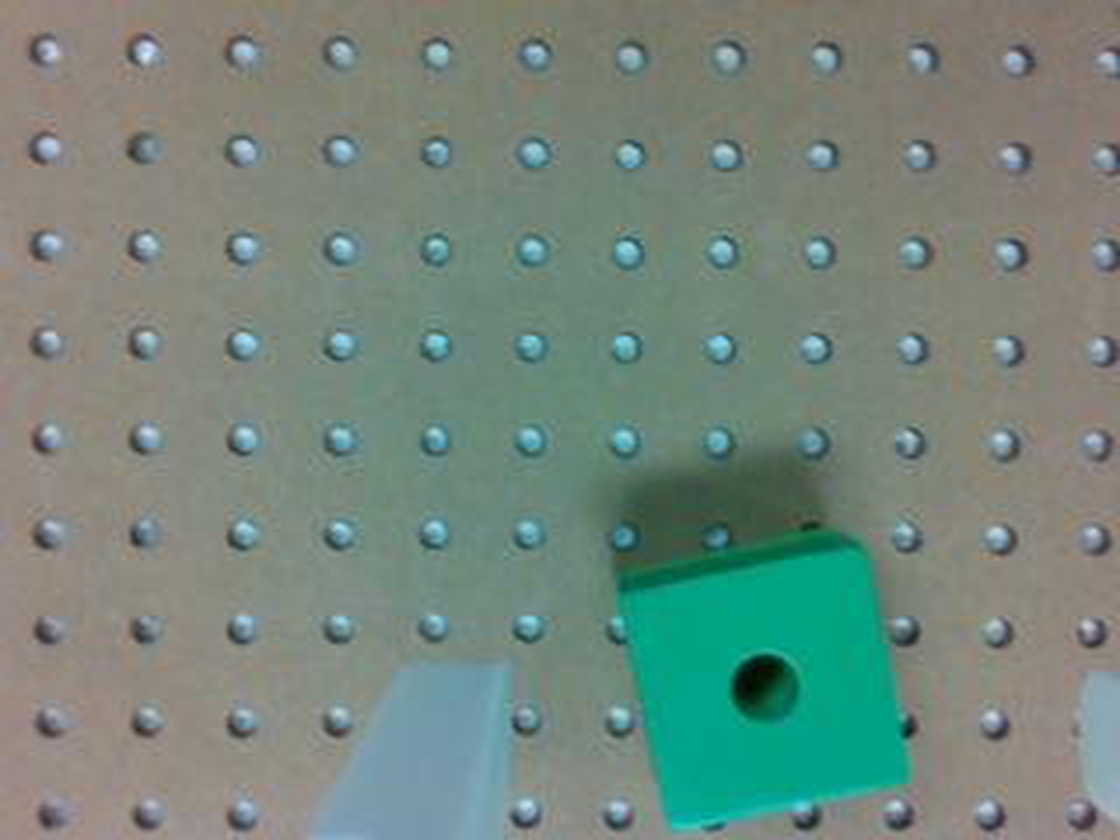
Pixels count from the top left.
**Find the real distance, not the image one, between the brown pegboard at (x=96, y=99) and the green block at (x=757, y=642). Roughly is fine.**
22 cm

**Looking at the picture, what's the actual width of the green block at (x=757, y=642)? Roughly is fine.**
6 cm

**Depth estimate for the brown pegboard at (x=96, y=99), please. Roughly is fine.**
28 cm

